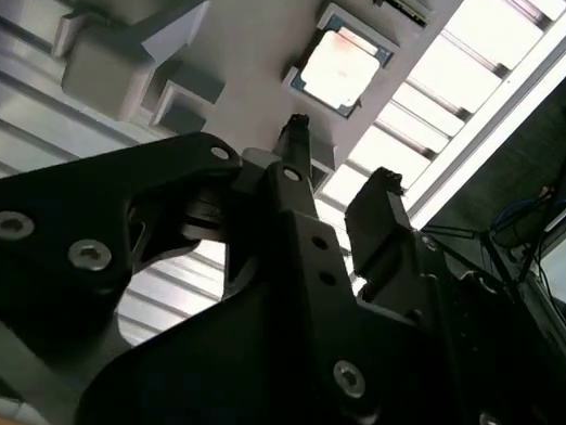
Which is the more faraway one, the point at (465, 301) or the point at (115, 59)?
The point at (115, 59).
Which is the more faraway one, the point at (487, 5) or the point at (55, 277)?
The point at (487, 5).
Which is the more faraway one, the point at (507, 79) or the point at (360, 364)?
The point at (507, 79).
